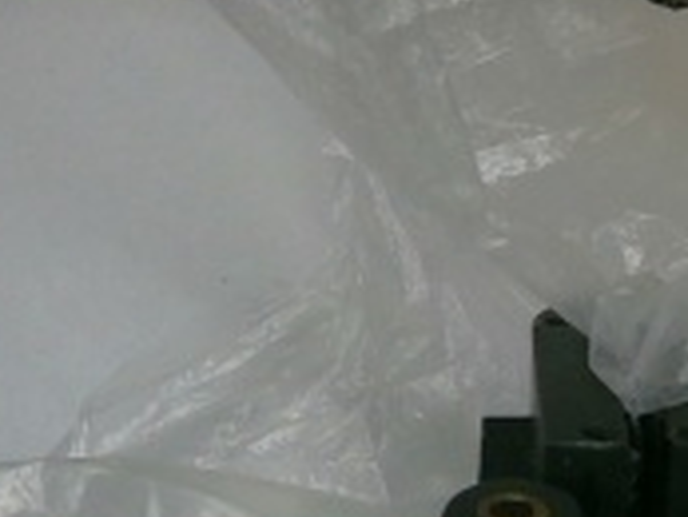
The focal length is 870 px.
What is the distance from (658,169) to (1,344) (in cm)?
10.4

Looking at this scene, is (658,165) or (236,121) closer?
(658,165)

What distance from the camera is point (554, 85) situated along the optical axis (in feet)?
0.456

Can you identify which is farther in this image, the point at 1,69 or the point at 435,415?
the point at 1,69

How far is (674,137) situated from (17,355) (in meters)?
0.107

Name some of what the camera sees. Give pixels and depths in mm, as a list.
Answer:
- bag [483, 53]: 145 mm

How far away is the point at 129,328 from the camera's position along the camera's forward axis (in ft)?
0.472

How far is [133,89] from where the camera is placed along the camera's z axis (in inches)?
6.69

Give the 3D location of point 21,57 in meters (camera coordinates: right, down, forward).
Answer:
(-0.058, -0.037, 0.179)

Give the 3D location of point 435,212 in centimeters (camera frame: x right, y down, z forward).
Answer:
(1.4, -0.7, 12.6)

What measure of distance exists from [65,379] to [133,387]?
2.8cm

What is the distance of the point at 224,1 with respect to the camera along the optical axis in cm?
17.4

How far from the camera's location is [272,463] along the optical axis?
10.2cm

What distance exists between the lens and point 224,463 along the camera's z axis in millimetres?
103

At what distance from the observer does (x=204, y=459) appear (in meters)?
0.103

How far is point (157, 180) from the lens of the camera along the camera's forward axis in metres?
0.158

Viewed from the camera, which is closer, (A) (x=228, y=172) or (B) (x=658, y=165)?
(B) (x=658, y=165)
